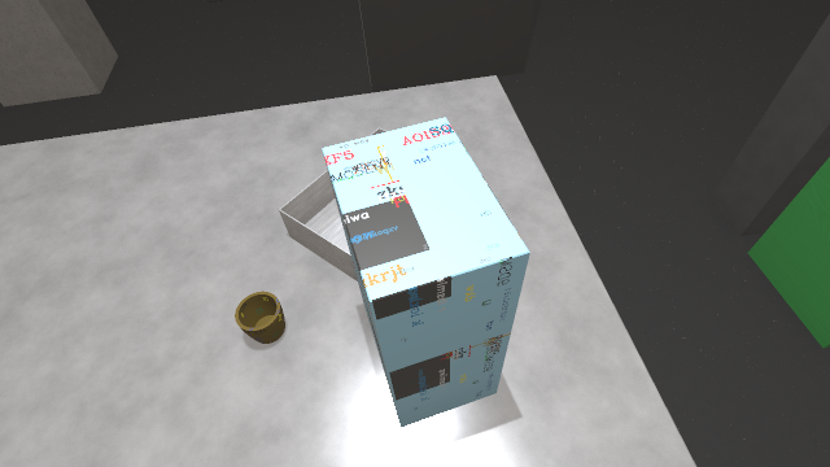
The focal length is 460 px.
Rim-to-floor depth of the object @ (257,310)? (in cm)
4
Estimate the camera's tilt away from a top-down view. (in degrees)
39
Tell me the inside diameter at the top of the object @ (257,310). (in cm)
4
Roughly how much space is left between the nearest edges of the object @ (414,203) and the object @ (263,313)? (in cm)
9
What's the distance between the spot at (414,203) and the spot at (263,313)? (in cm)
31
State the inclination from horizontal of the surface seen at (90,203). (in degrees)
0
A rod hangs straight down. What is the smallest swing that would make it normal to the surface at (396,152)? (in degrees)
0
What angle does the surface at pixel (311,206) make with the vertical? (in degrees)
1
